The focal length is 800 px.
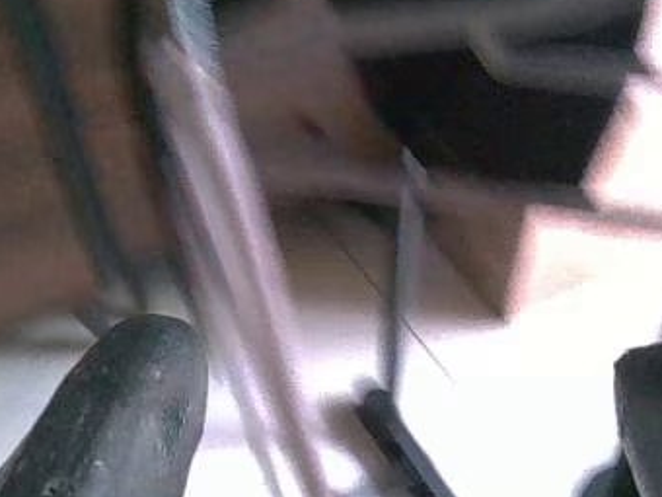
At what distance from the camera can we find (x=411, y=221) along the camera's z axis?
84.5 centimetres

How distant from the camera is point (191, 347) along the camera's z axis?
0.323ft

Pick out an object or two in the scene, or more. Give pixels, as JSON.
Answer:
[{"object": "thin pale hanger", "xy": [257, 322]}]

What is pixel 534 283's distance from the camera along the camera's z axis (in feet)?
3.297

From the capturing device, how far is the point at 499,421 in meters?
0.954

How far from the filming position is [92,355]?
3.41 inches

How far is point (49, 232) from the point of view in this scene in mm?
868

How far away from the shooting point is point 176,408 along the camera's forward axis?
0.085m

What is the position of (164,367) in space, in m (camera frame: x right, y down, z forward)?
(-0.018, 0.013, 0.086)

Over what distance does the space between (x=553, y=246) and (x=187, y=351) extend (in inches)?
35.71

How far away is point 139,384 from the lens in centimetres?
7.9

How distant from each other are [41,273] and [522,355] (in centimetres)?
59.6

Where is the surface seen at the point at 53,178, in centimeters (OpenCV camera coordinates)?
(-28.6, -7.2, 82.5)
